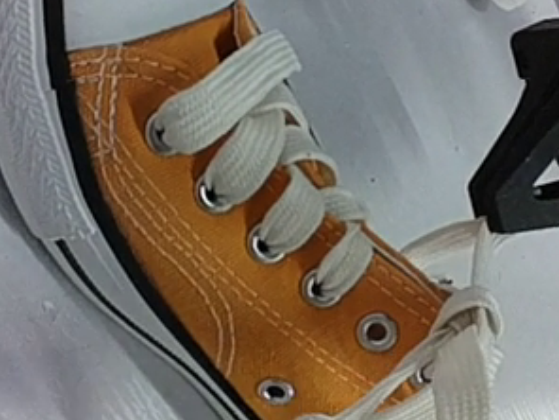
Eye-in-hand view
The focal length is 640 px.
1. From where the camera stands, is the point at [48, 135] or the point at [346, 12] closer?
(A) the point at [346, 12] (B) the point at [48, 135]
(B) the point at [48, 135]
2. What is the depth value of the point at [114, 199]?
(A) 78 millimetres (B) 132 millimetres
(B) 132 millimetres
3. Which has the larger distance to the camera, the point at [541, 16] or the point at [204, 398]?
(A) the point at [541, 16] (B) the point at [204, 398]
(A) the point at [541, 16]
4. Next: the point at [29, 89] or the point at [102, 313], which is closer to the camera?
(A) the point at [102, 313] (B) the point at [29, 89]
(B) the point at [29, 89]
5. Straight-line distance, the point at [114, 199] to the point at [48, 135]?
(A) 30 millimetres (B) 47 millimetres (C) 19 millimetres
(C) 19 millimetres
